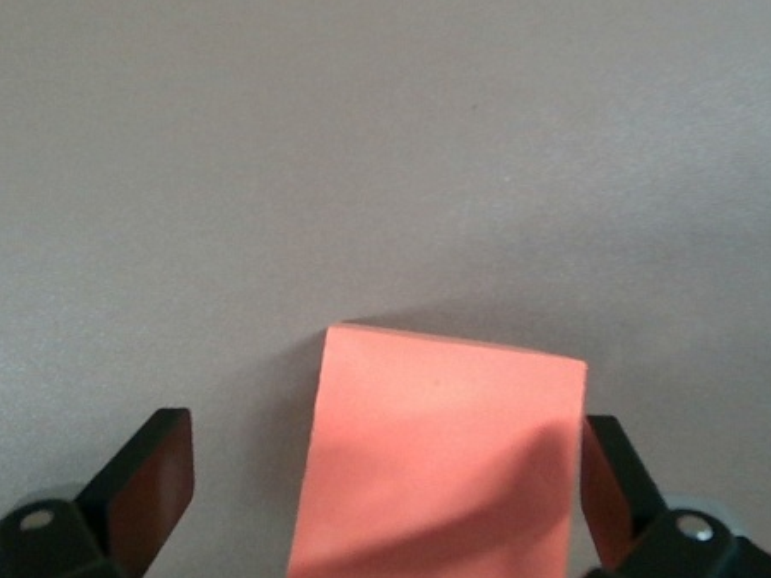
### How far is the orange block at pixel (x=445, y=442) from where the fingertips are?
0.9 inches.

